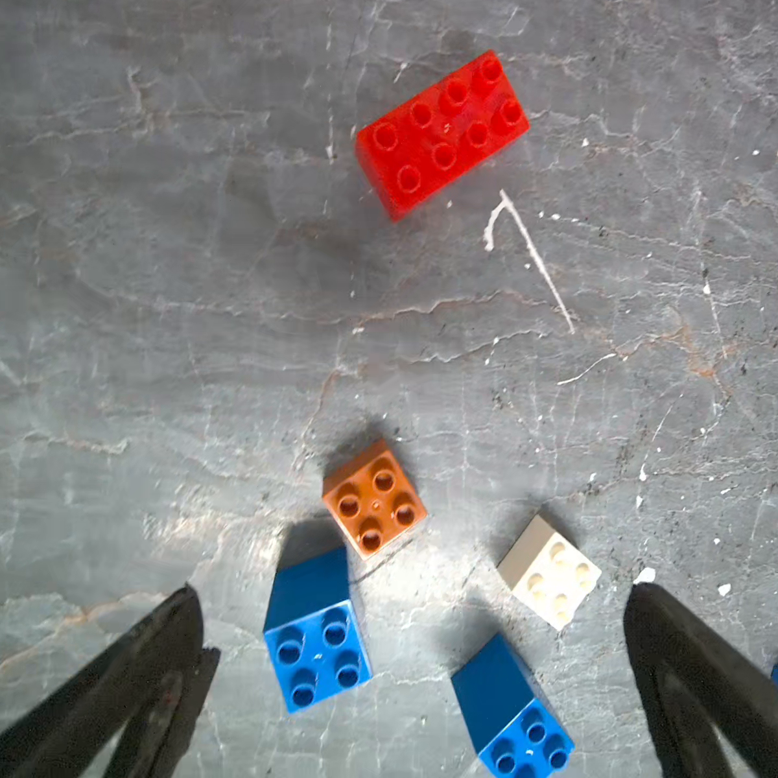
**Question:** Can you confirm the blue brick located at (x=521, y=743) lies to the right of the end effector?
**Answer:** Yep

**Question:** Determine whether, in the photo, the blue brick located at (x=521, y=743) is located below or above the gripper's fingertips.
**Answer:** In the photo, the blue brick located at (x=521, y=743) is below the gripper's fingertips.

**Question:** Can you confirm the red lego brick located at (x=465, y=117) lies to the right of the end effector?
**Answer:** Yep

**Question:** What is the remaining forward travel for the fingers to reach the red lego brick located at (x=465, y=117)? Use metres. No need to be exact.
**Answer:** The red lego brick located at (x=465, y=117): 0.13 m.

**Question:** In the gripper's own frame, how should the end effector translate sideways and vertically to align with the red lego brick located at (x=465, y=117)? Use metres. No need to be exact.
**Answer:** It's 0.02 m right and 0.09 m up.

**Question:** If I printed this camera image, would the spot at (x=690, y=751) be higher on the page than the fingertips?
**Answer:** Nope.

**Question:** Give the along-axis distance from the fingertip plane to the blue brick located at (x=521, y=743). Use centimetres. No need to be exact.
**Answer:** Estimated 3 cm.

